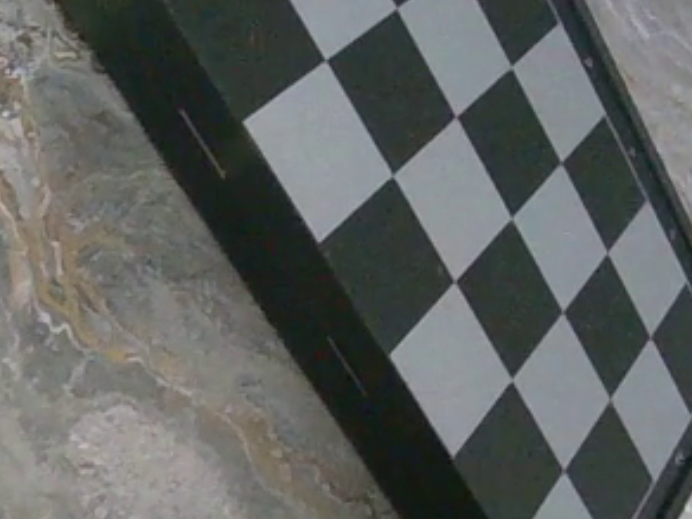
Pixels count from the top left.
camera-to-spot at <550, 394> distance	0.323 m
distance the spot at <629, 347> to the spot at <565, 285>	0.043 m
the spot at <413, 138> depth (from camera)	0.301 m
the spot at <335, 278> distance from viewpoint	0.268 m
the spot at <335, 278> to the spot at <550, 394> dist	0.101 m
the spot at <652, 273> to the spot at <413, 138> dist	0.136 m
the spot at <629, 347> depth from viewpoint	0.359 m
